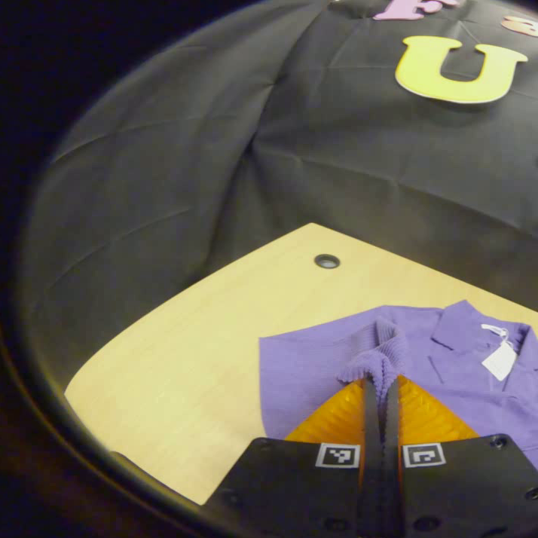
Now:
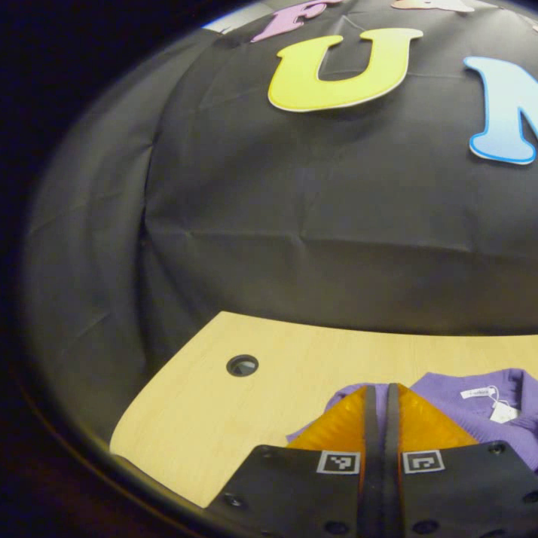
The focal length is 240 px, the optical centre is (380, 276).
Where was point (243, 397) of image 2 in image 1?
[319, 285]
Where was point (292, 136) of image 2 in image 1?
[411, 110]
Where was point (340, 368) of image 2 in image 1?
[399, 284]
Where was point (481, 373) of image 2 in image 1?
[500, 319]
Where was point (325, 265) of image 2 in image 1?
[411, 209]
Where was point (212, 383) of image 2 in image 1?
[299, 268]
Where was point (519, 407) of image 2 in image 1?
[518, 353]
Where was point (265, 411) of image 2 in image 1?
[335, 294]
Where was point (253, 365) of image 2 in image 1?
[333, 264]
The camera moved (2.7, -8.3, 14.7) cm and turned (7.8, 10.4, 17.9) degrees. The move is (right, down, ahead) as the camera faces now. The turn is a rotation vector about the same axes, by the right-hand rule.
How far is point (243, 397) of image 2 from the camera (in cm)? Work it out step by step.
Match in image 1: (319, 285)
Lens distortion: too large to triangulate
Depth by eye ≈ 27.2 cm
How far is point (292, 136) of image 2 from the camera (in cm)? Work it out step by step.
Match in image 1: (411, 110)
Lens distortion: too large to triangulate
Depth by eye ≈ 36.6 cm
